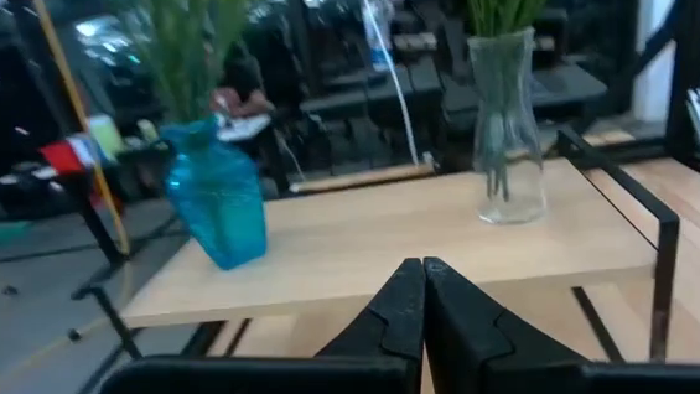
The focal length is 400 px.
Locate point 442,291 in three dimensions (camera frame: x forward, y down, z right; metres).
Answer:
(0.082, 0.020, 0.019)

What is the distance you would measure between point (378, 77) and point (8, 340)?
249.5 cm

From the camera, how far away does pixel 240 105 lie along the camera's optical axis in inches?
108.28

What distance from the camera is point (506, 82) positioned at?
0.288 m

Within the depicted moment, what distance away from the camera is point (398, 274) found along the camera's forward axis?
0.093 m

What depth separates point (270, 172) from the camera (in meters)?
2.535

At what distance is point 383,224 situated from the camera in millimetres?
371

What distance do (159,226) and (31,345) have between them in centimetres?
129.0

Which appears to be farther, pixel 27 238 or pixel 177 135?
pixel 27 238

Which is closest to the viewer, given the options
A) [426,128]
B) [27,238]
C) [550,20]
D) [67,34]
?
[550,20]

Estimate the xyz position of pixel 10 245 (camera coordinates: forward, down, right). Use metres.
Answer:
(3.647, 0.433, -2.976)

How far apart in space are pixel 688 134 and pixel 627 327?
0.465m

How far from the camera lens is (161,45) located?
29.5 centimetres

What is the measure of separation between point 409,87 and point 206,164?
2.629ft

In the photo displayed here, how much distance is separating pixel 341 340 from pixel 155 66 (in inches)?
11.83

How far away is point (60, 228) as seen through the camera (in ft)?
12.444

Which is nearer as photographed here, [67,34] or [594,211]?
[594,211]

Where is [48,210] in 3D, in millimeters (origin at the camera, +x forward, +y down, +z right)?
(3957, 127, -2871)

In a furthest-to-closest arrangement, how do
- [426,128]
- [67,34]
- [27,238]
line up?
[27,238] > [67,34] > [426,128]

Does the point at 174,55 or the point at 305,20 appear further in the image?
the point at 305,20

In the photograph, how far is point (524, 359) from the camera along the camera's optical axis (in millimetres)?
55

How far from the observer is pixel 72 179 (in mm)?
2248

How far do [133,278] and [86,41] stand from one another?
205.8cm
